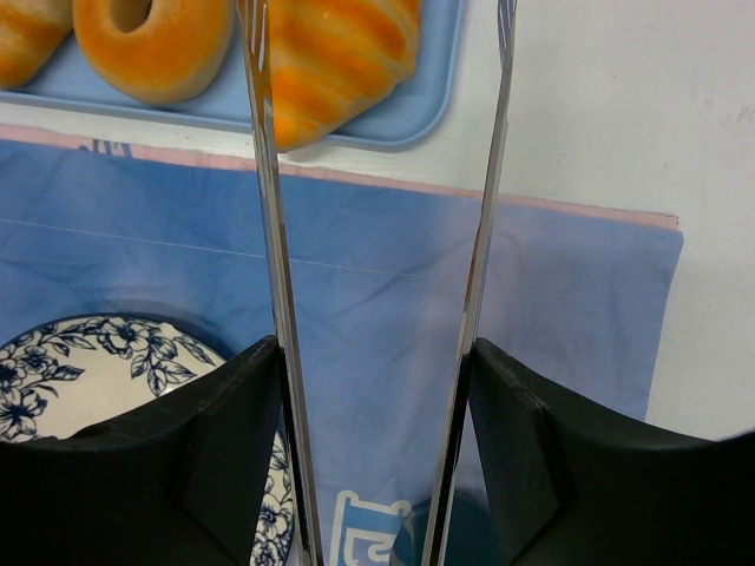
Operator: is the plate at <72, 372> on the left or right of the robot's hand in this shot?
A) right
B) left
Robot: B)
Operator: Which way does the plate at <72, 372> have to go in the picture to reach the bread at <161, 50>? Up or down?
A) down
B) up
Robot: B)
Operator: what side of the bread is the gripper on, horizontally speaking, in this image?
A) left
B) right
Robot: B)
Operator: Would the gripper's fingertips be past the bread after a 70 millimeters push forward?
A) No
B) Yes
Robot: A)
